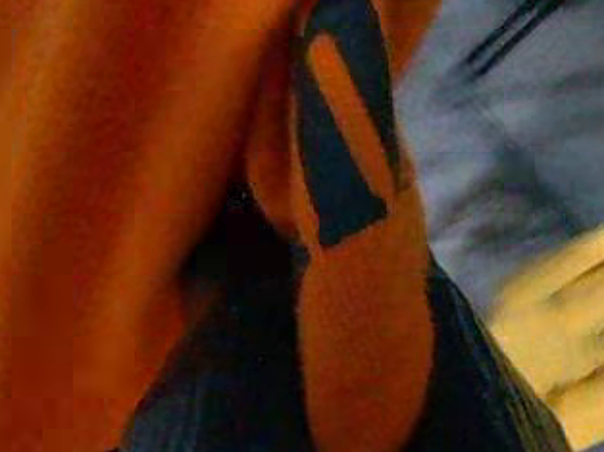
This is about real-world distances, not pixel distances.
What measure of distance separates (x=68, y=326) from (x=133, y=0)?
0.037 m

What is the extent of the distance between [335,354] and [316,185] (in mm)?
13

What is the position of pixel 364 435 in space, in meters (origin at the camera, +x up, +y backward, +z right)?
(-0.016, -0.058, 0.005)

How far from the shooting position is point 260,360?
0.061m

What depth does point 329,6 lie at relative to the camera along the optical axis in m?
0.062

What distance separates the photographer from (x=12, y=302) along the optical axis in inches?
3.34

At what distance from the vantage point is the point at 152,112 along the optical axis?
2.90 inches

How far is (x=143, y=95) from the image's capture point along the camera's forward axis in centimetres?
7.3

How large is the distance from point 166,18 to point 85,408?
0.048 metres

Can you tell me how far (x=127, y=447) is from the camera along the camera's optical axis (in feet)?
0.197

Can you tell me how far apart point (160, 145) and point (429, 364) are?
0.033 metres

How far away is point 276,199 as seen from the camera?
7.2 centimetres

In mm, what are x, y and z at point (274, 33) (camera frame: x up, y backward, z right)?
(16, -67, -2)

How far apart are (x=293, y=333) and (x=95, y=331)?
3.3 cm

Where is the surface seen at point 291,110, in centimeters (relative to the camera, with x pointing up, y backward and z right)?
(1.0, -6.5, -0.1)

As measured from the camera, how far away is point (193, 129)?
0.240ft

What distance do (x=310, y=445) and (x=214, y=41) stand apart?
0.035 metres

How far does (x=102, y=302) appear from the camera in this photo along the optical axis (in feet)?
0.277
